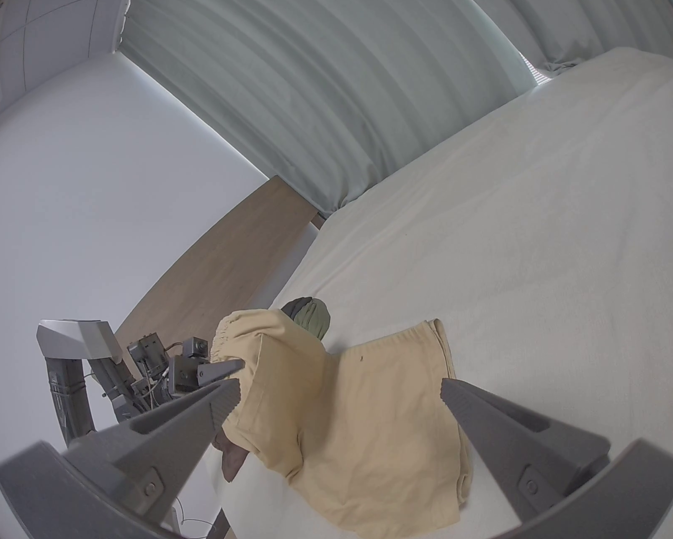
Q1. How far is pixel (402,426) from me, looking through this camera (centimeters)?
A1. 22.0

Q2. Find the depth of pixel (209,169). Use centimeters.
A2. 117.3

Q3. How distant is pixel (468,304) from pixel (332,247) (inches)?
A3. 28.2

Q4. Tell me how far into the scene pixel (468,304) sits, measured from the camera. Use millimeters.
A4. 267

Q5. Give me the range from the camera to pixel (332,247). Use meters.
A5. 0.940

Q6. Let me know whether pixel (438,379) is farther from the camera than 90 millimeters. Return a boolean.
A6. True

